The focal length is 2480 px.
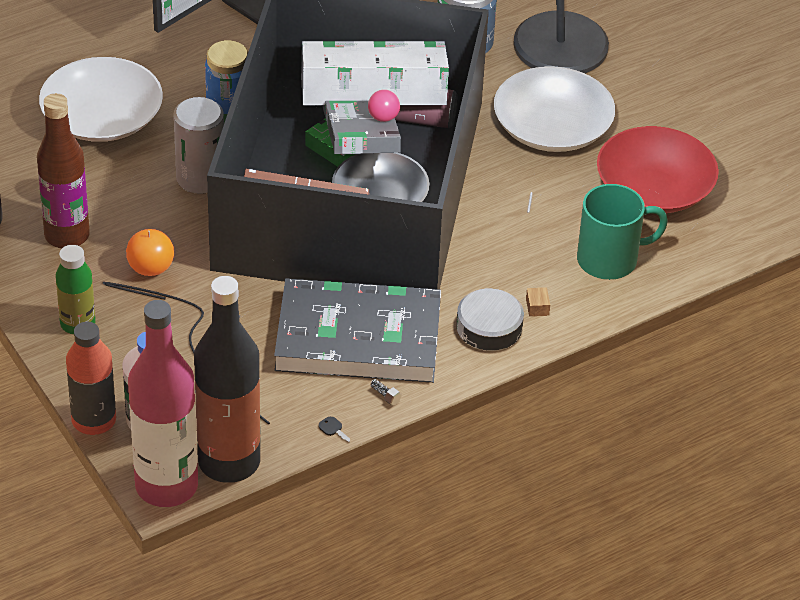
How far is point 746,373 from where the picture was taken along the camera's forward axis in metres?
4.42

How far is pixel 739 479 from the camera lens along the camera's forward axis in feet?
13.94

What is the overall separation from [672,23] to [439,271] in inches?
26.44

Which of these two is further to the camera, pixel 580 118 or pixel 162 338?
pixel 580 118

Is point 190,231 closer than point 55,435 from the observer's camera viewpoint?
Yes

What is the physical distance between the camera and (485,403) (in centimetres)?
313.4

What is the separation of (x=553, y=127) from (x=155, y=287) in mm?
623

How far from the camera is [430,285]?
3196mm

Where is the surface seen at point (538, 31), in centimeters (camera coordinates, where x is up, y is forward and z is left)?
(38.7, 358.2, -20.0)

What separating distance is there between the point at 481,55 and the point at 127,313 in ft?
1.98

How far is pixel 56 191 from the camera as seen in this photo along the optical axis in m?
3.19

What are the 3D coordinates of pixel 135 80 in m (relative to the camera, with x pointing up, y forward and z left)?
(0.307, 3.473, 0.370)

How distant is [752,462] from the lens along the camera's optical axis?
4277 mm

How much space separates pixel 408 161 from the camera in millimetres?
3366

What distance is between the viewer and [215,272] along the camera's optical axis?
3.25 metres

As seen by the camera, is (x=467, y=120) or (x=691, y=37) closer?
(x=467, y=120)

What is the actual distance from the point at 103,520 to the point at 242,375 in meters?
1.34
